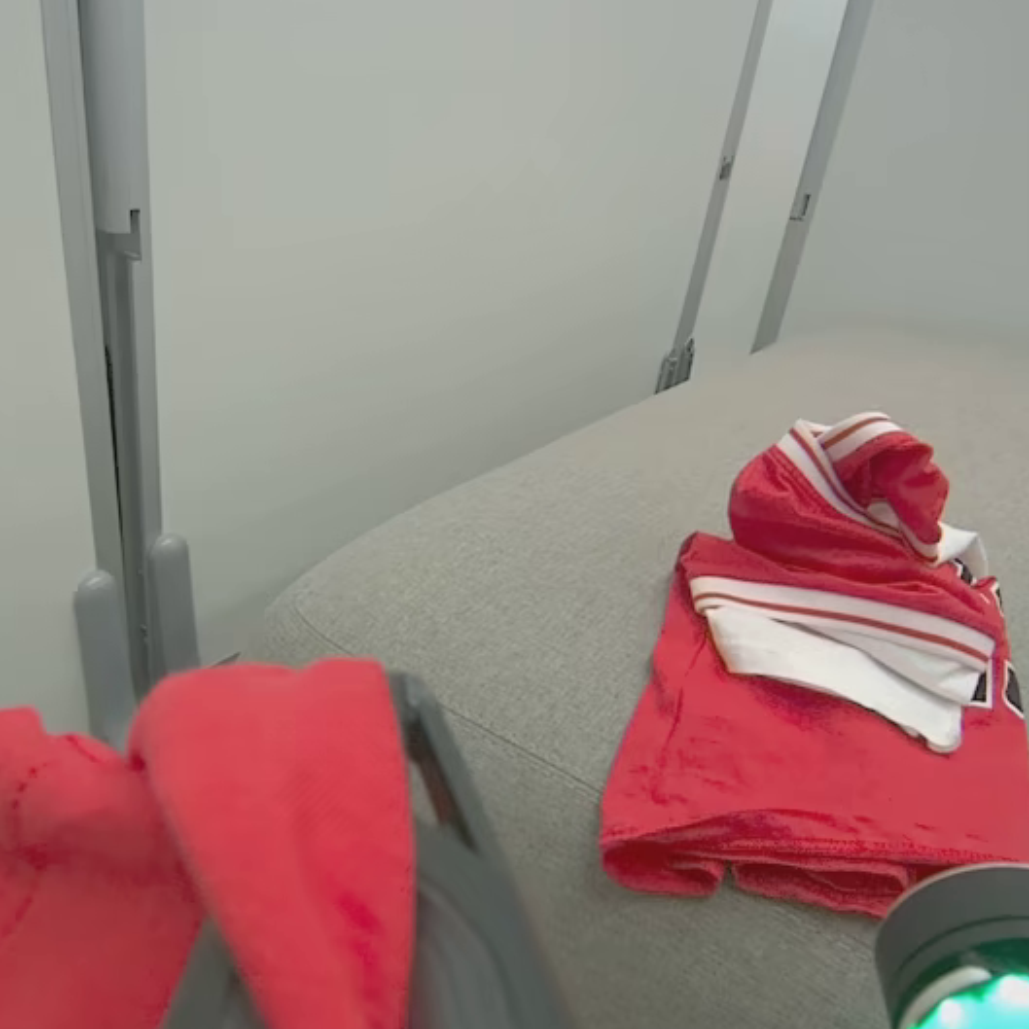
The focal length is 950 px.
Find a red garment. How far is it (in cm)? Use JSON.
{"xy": [817, 779], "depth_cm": 39.7}
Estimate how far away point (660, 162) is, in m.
1.239
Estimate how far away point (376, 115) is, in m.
0.798
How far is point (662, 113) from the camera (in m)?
1.186
